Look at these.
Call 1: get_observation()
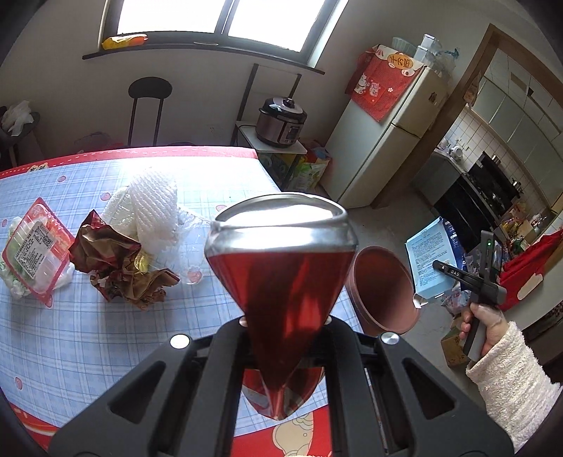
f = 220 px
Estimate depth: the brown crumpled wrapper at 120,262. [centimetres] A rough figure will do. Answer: 23 cm
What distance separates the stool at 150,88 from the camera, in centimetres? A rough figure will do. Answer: 76 cm
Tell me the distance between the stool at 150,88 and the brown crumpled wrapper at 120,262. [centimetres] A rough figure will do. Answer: 100 cm
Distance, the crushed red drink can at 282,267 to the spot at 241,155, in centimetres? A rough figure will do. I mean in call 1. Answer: 58 cm
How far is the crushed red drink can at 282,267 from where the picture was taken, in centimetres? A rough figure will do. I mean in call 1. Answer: 6 cm
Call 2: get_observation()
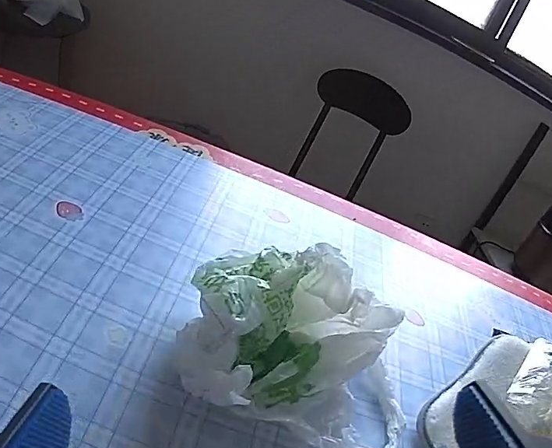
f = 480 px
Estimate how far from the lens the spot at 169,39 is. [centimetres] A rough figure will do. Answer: 122 cm
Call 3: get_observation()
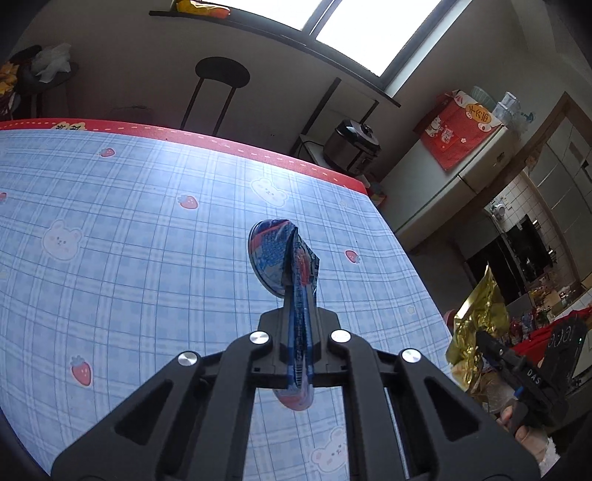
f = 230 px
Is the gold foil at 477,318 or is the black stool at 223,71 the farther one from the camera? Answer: The black stool
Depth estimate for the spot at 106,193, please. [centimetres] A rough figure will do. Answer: 22 cm
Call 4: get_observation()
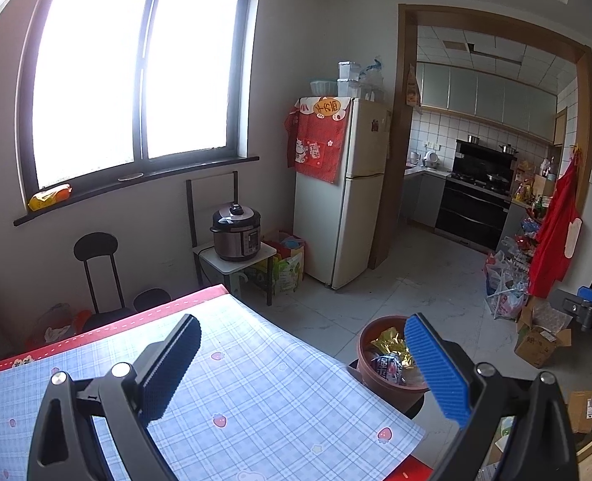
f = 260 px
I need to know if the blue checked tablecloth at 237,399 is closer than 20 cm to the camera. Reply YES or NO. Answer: NO
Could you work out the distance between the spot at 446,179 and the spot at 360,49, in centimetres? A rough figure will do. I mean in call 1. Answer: 225 cm
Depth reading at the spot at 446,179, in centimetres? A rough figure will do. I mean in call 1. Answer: 241 cm
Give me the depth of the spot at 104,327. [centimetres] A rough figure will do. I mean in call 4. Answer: 52 cm
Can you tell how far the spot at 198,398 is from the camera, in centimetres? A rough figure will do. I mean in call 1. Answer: 4 cm
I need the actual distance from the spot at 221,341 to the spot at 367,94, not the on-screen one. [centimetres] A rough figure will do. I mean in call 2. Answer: 99 cm
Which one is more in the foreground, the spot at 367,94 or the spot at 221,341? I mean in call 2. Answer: The spot at 221,341
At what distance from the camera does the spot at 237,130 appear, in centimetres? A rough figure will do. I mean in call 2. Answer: 138 cm
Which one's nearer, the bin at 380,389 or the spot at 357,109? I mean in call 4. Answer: The bin at 380,389
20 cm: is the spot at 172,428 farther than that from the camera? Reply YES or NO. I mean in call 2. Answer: YES
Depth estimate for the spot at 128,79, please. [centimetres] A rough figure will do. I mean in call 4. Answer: 97 cm
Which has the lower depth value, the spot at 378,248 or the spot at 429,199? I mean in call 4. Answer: The spot at 378,248
